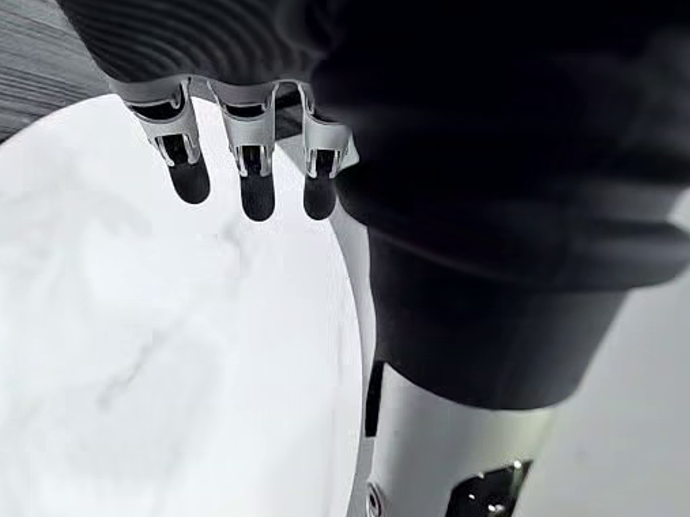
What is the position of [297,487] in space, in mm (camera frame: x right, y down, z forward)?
(-54, 260, 460)

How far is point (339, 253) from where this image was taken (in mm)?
616

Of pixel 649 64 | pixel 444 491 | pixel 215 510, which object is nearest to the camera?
pixel 649 64

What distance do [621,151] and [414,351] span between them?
1.48 inches

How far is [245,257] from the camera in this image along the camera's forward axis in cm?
45.0

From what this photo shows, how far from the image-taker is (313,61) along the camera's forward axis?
73 millimetres

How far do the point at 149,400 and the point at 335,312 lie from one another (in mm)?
292

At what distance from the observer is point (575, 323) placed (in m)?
0.061

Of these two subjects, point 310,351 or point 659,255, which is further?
point 310,351

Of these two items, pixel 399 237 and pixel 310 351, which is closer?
pixel 399 237

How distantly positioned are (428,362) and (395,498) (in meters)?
0.035

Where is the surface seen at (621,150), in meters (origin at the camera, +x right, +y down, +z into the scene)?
(0.032, -0.012, 0.049)

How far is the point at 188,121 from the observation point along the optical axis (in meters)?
0.141

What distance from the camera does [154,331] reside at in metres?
0.344

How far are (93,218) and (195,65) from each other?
0.267 metres

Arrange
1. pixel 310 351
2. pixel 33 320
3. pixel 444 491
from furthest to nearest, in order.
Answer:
1. pixel 310 351
2. pixel 33 320
3. pixel 444 491

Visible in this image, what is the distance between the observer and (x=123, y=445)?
0.305m

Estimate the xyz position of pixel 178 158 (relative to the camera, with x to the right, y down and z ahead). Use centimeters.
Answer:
(-6.2, -3.7, 15.4)

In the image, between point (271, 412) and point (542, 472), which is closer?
point (271, 412)

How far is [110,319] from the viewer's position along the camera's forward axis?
0.308 meters

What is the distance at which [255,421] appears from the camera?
1.415ft

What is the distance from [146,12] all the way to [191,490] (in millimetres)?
384

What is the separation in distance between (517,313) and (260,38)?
0.062 meters
